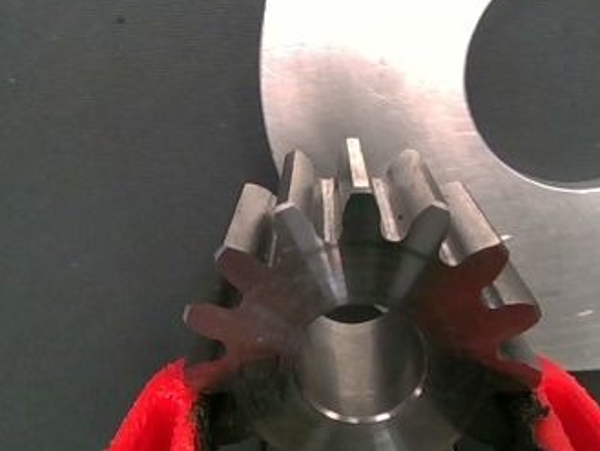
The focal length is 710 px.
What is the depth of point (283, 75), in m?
0.147
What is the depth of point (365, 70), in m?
0.145
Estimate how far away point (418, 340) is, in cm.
8.3
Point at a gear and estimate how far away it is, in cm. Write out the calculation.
Pixel: (336, 249)
Opposite edges: (245, 417), (491, 229)
Size in pixels = √((491 − 245)² + (417 − 229)²) = 310 px
Actual size ≈ 3.6 cm
Depth = focal length × actual size / size in pixels = 710 × 3.6 / 310 = 8.2 cm
